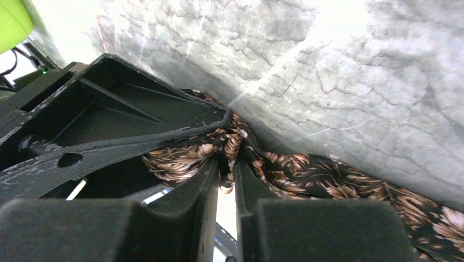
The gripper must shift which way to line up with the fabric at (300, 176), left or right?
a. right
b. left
a.

